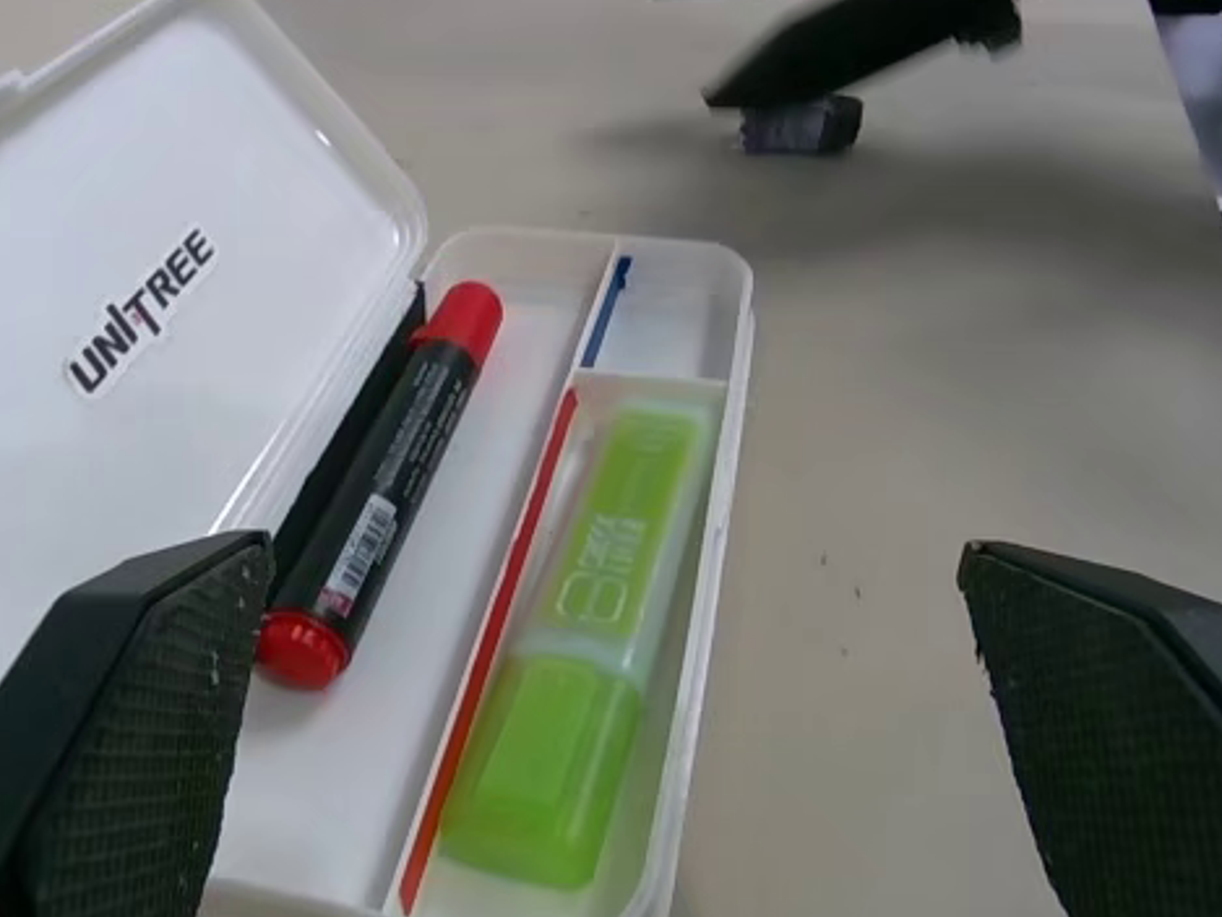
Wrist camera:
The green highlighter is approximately 1.0 inches in width.
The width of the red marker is 0.6 inches.
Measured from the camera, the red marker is 7.6 inches away.
